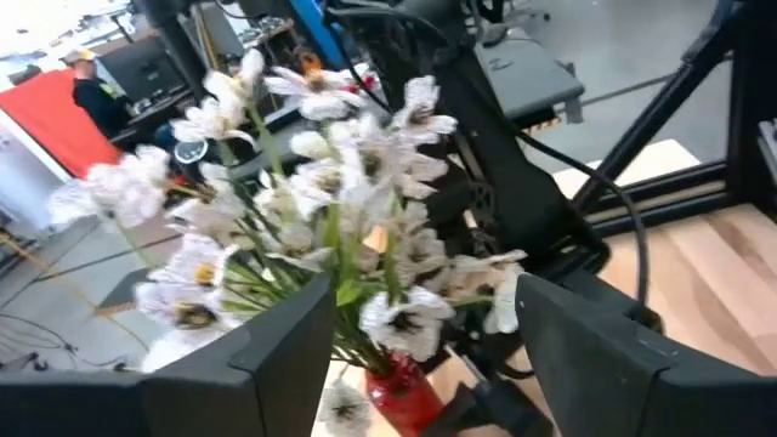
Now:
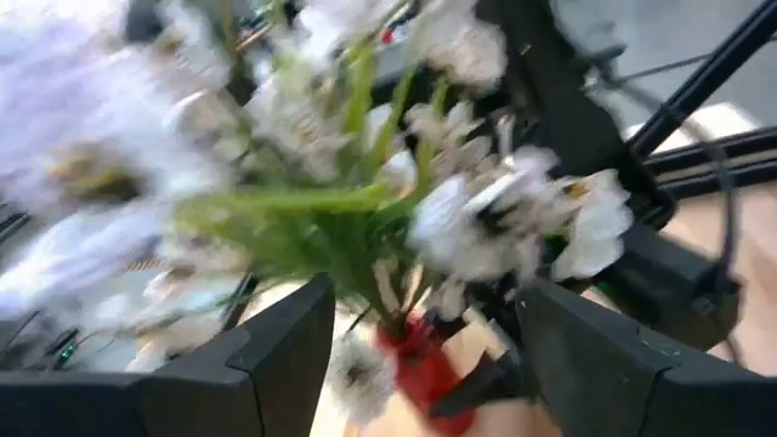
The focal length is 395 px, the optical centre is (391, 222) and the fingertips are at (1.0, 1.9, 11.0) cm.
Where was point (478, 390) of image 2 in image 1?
[458, 416]
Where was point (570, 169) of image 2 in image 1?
[519, 231]
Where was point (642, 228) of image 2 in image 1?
[582, 273]
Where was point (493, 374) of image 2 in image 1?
[468, 403]
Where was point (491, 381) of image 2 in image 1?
[466, 410]
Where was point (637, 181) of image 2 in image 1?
[578, 233]
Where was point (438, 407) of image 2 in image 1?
[424, 433]
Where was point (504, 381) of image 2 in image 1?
[476, 410]
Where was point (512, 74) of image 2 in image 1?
[467, 152]
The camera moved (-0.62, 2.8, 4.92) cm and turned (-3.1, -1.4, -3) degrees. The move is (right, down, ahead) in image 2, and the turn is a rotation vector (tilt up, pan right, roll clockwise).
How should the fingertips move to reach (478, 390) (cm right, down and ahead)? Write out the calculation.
Same point in image 1: (458, 416)
Lens distortion: small
Without the rotation = (458, 416) rotated by (3.1, 1.4, 3) degrees = (457, 394)
Shift in x = 457 − 478 = -21 px
Pixels from centre = 457 − 391 = 66 px
Depth = (focal length × move right − pixels from centre × move ahead) ÷ shift = (395 × (-0.62) − 66 × 4.92) ÷ (-21) = (-244.9 − 324.72) ÷ (-21) = -569.62 ÷ (-21) = 27.1 cm
Right of the camera = (x − centre x) × depth ÷ focal length = (478 − 391) × 27.1 ÷ 395 = 6.0 cm
Down from the camera = (y − centre y) × depth ÷ focal length = (390 − 222) × 27.1 ÷ 395 = 11.5 cm
Offset = (right, down, depth) − fingertips = (6.0, 11.5, 27.1) − (1.0, 1.9, 11.0) = (5.0, 9.6, 16.1) cm
Between the fingers? no
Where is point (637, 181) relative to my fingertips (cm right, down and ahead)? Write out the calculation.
Same point in image 1: (578, 233)
Lens distortion: small
Without the rotation = (578, 233) rotated by (3.1, 1.4, 3) degrees = (590, 222)
Shift in x = 590 − 637 = -47 px
Pixels from centre = 590 − 391 = 199 px
Depth = (focal length × move right − pixels from centre × move ahead) ÷ shift = (395 × (-0.62) − 199 × 4.92) ÷ (-47) = (-244.9 − 979.08) ÷ (-47) = -1223.98 ÷ (-47) = 26.0 cm
Right of the camera ≈ 16.4 cm
Down from the camera ≈ -2.7 cm
Offset = (right, down, depth) − fingertips = (16.4, -2.7, 26.0) − (1.0, 1.9, 11.0) = (15.4, -4.6, 15.0) cm
Between the fingers? no
